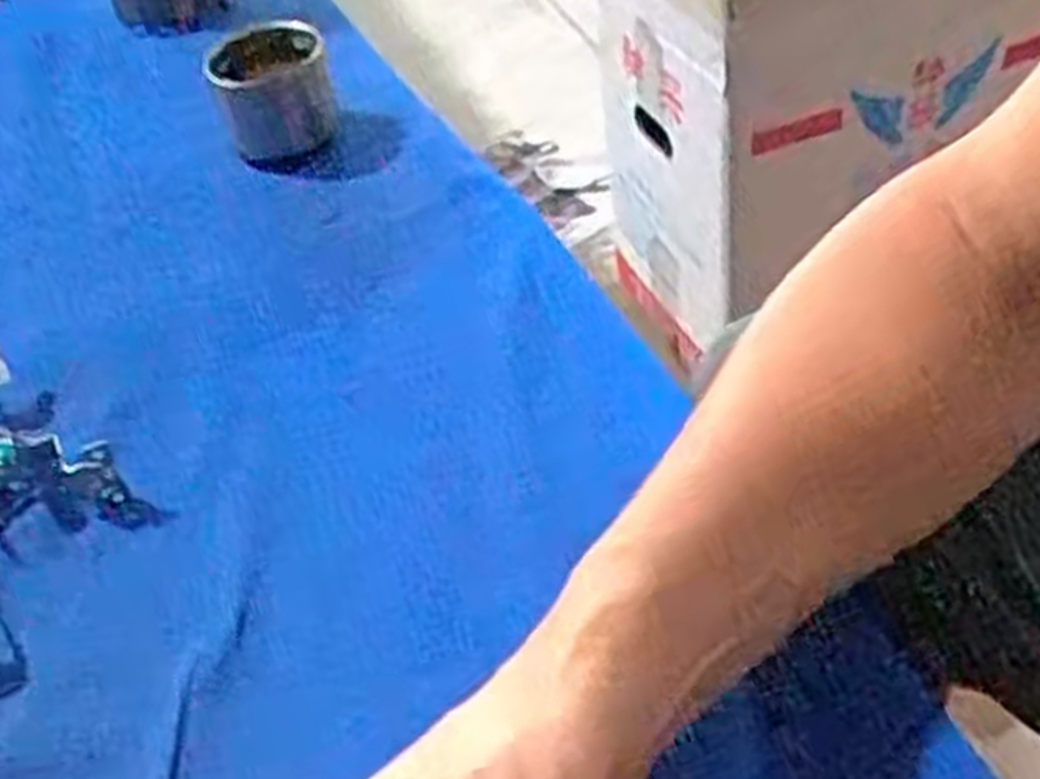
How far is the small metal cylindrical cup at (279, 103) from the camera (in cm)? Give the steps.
Edges: (253, 26), (295, 163)
Actual size ≈ 7.5 cm
Apparent size = √((295 - 253)² + (163 - 26)²) = 143 px
Focal length ≈ 1210 px
Depth = focal length · actual size / apparent size = 1210 · 7.5 / 143 = 63.5 cm
